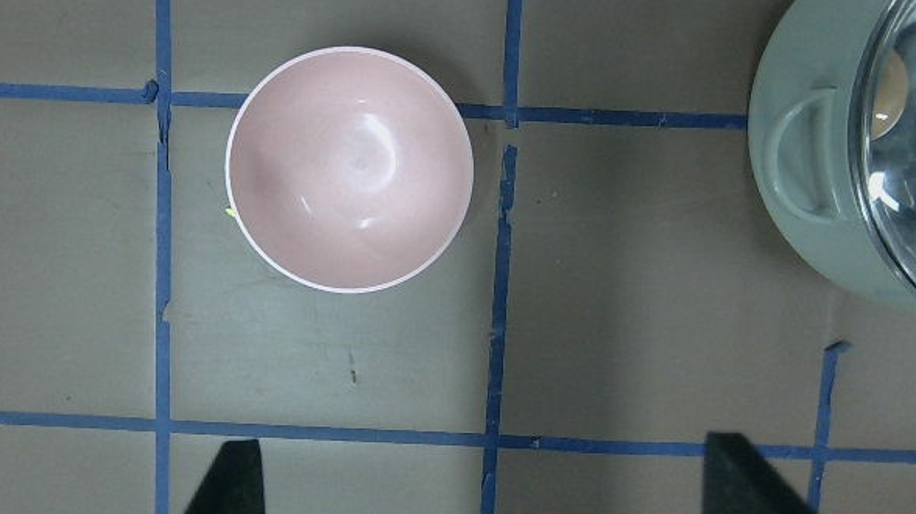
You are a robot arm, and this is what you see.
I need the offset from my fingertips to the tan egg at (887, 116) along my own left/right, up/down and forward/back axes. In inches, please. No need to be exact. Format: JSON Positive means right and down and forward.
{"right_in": 11, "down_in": -3, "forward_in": 11}

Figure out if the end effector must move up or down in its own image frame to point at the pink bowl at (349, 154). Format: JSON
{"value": "up"}

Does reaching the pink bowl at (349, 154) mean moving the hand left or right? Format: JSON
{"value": "left"}

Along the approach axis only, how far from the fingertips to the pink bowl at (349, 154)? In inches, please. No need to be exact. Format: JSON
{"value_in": 13}

